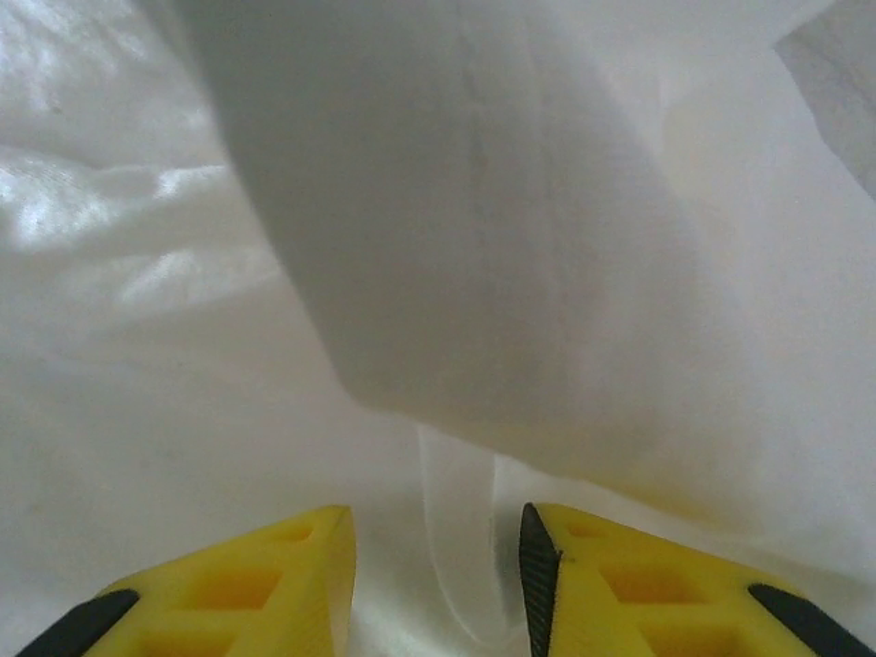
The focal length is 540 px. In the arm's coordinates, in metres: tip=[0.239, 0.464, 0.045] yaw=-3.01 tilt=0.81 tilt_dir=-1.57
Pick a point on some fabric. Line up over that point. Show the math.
Fabric: pixel (570, 232)
Going straight down, the gripper lands at: (424, 531)
Gap right in the image ≈ 0.038 m
Gap up in the image ≈ 0.074 m
Image right, in the arm's axes = (cos(yaw), sin(yaw)) = (cos(-3.01), sin(-3.01)) = (-0.991, -0.131)
Image up, in the arm's axes = (-sin(yaw), cos(yaw)) = (0.131, -0.991)
Move = gap right · image right + gap up · image up = 0.038 · (-0.991, -0.131) + 0.074 · (0.131, -0.991) = (-0.028, -0.078) m
New position = tip + move = (0.239, 0.464) + (-0.028, -0.078) = (0.211, 0.386) m
Length of the move = √((-0.028)² + (-0.078)²) = 0.083 m
Lined up already (within 0.02 m)? 0.083 ≥ 0.02, so no
